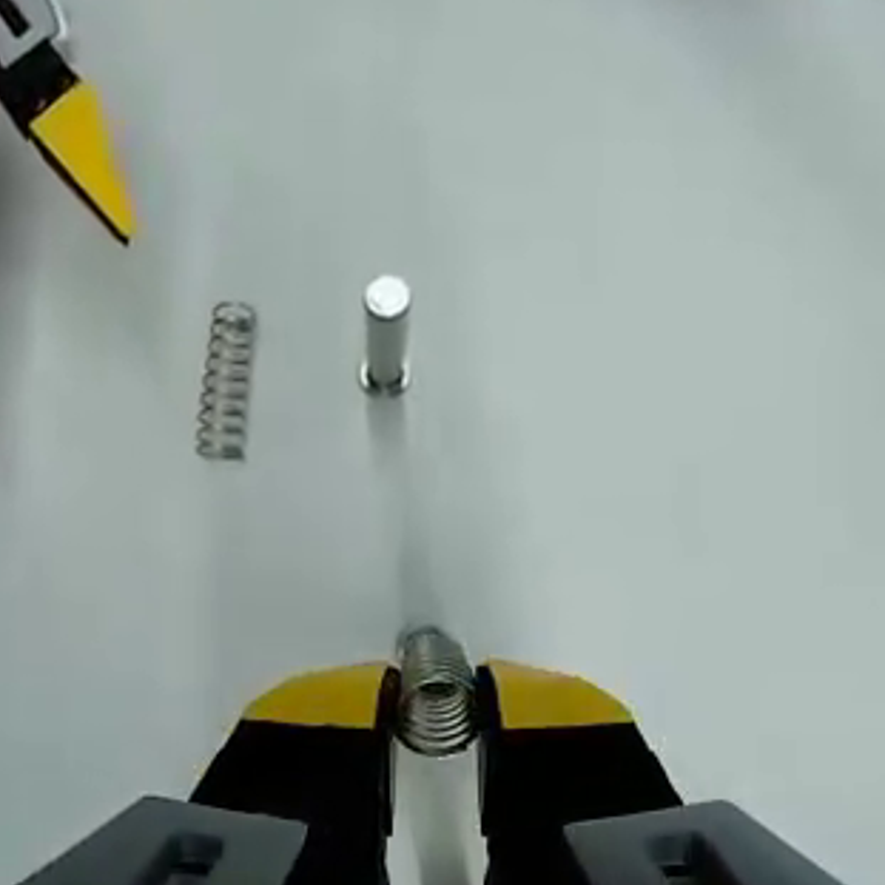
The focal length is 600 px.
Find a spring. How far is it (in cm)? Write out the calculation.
Position in the image: (226, 394)
Edges: (218, 460), (234, 301)
Apparent span = sqrt((234 - 218)**2 + (460 - 301)**2) = 160 px
Real span ~ 5.4 cm
Distance from the camera = focal length * real span / apparent span = 600 * 5.4 / 160 = 20.2 cm
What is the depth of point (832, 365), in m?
0.218
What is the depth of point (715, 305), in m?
0.222
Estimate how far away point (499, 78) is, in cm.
25.6
